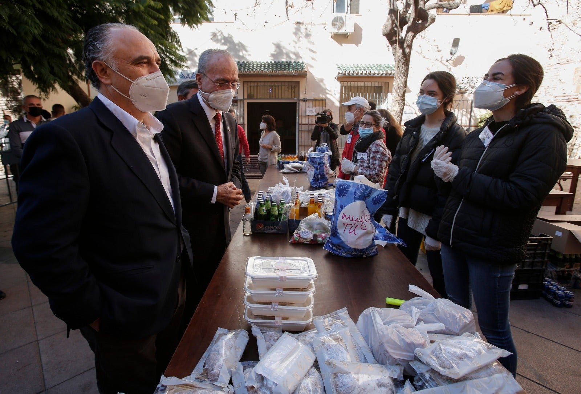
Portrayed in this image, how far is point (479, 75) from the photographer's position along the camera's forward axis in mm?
12461

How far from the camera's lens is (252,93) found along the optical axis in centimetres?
1312

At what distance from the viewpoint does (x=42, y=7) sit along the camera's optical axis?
3.87 metres

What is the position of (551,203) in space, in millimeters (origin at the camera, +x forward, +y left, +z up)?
(4590, -3665, -89)

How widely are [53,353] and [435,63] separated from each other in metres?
14.2

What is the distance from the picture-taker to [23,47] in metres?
3.82

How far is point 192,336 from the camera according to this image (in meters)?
1.22

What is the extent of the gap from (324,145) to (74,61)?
4.08 m

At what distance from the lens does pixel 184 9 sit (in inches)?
228

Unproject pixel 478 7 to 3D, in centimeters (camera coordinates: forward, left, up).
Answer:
(1284, -739, 746)

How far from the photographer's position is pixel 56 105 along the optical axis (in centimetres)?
722

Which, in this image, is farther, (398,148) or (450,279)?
(398,148)

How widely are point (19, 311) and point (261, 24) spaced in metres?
12.5

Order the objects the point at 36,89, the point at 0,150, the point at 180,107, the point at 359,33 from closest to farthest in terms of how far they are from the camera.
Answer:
the point at 180,107 < the point at 36,89 < the point at 0,150 < the point at 359,33

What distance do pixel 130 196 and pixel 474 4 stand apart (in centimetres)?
1624

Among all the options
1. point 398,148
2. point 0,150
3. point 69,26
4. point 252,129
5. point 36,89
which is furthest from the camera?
point 252,129

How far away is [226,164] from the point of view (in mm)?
2482

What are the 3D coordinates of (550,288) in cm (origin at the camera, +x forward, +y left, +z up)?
(334, -266, -93)

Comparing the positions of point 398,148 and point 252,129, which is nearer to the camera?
point 398,148

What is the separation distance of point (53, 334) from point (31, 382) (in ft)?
1.92

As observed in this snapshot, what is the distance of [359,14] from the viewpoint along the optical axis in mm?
12492

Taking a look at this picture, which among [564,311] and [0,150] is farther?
[0,150]

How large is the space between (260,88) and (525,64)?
39.7 feet
